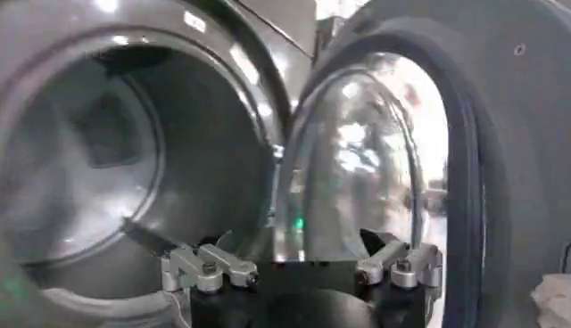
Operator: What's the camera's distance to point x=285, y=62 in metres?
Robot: approximately 0.643 m
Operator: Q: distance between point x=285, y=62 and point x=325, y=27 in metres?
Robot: approximately 0.193 m
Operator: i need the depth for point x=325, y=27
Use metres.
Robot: approximately 0.746 m
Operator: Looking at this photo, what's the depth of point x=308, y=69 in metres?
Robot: approximately 0.725 m
